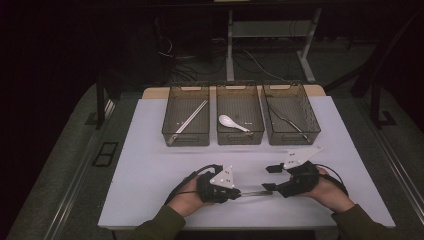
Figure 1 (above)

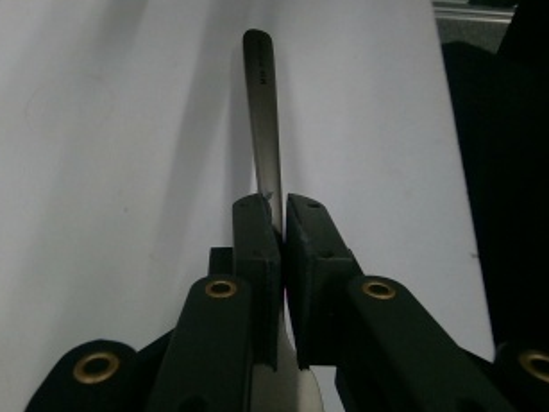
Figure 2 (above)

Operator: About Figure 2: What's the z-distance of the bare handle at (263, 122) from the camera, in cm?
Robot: 14.3
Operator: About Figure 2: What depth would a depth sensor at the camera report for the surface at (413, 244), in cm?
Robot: 14.6
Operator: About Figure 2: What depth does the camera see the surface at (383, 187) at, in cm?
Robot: 15.5
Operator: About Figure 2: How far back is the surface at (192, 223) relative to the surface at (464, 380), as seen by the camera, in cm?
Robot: 9.1
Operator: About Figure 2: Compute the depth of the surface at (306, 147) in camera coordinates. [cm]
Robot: 16.2
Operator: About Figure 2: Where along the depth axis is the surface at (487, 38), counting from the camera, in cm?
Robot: 107.9
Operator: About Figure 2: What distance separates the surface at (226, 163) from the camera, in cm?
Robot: 15.7
